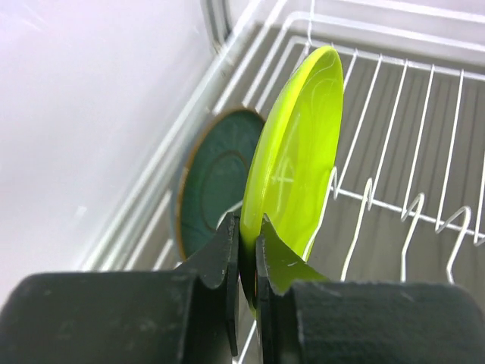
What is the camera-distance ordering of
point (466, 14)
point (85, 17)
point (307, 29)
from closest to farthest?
point (85, 17)
point (466, 14)
point (307, 29)

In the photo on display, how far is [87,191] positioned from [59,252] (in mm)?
69

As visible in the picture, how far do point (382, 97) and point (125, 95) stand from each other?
11.45 inches

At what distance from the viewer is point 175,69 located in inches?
15.36

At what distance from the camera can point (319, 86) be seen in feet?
0.584

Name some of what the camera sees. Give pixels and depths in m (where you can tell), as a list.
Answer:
- dark teal plate [215,178]
- green plate [299,151]: 0.196 m

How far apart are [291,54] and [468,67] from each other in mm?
209

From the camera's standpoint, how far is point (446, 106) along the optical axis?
1.072 ft

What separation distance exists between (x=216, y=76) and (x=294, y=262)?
13.75 inches

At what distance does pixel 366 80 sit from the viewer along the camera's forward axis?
35.2cm

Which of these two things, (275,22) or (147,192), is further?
(275,22)

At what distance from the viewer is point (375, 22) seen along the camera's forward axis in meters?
0.358

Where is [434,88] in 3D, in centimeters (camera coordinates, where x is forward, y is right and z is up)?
(33.9, 21.8, 10.9)

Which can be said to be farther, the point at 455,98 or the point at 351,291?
the point at 455,98

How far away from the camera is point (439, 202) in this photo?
0.281 metres

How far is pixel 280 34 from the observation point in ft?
1.302

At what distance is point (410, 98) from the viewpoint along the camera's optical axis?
0.335m

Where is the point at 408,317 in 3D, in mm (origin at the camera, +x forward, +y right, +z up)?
(31, 17, -14)
